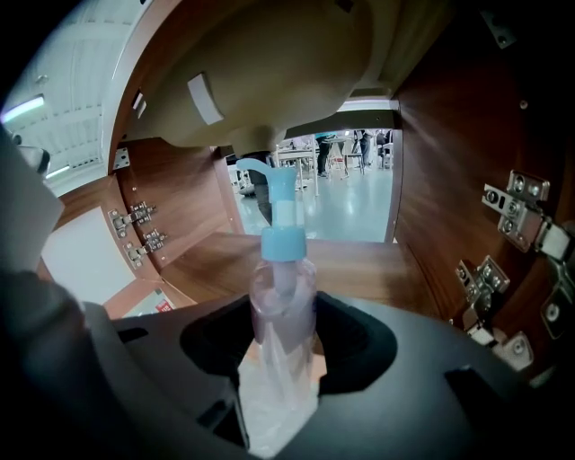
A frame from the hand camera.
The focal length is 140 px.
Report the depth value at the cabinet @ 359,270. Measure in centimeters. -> 20.6 centimeters
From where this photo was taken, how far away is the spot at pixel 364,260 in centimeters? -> 22.4 centimeters
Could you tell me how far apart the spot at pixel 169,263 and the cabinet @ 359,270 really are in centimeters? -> 45.5 centimeters
